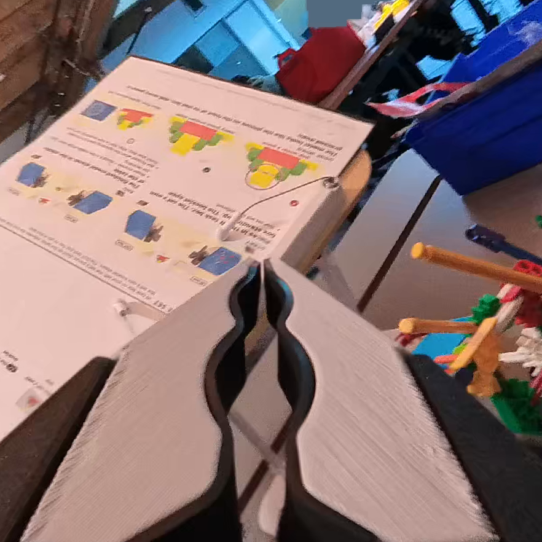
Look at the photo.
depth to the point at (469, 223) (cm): 55.6
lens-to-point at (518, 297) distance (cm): 23.0
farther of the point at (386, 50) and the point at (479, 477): point at (386, 50)
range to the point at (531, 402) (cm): 21.7
